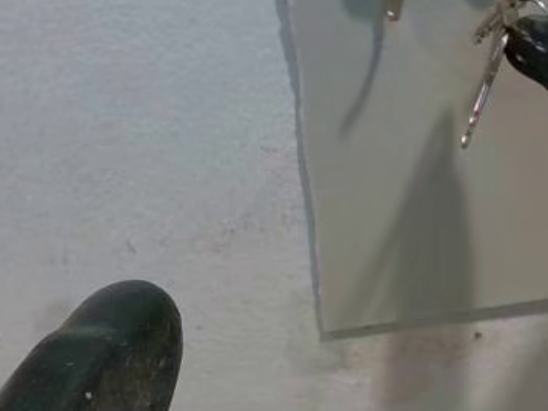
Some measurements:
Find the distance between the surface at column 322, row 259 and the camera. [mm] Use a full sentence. From the lens, the surface at column 322, row 259 is about 335 millimetres away.
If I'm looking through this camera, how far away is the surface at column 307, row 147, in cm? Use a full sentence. Seen from the camera, the surface at column 307, row 147 lies at a depth of 32.2 centimetres.
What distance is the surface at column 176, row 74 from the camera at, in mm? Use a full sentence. The z-distance from the camera to the surface at column 176, row 74 is 316 millimetres.
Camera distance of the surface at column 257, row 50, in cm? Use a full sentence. The distance between the lens and the surface at column 257, row 50 is 31.4 centimetres.
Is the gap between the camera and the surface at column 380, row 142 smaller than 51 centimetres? Yes
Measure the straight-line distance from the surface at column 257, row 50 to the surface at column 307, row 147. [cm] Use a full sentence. The distance from the surface at column 257, row 50 to the surface at column 307, row 147 is 5.3 centimetres.
